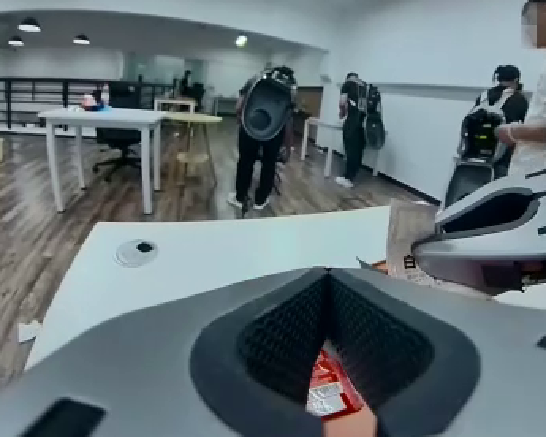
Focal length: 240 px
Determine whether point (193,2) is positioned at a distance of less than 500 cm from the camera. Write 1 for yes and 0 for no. 1
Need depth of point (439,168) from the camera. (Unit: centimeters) Around 237.7 cm.
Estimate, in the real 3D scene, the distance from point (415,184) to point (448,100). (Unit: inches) Around 46.2 in.
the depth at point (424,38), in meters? Around 2.019 m.
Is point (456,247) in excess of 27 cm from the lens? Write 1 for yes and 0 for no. 0
